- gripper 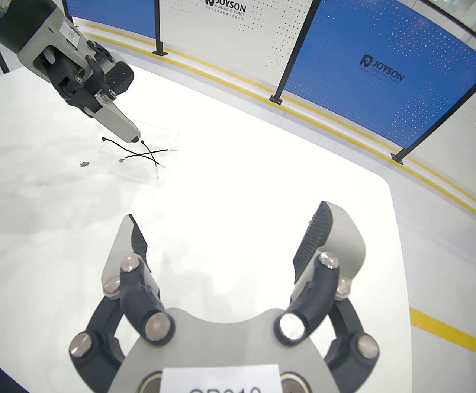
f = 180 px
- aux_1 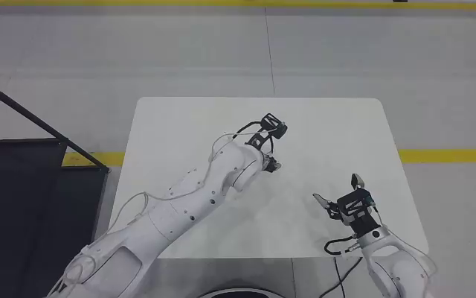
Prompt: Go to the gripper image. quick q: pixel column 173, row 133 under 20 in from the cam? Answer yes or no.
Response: Yes

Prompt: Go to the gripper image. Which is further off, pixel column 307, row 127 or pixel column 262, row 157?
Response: pixel column 307, row 127

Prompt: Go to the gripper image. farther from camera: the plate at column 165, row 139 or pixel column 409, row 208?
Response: pixel column 409, row 208

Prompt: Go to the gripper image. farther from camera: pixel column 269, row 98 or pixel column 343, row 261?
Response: pixel column 269, row 98

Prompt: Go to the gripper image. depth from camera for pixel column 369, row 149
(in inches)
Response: 68.7

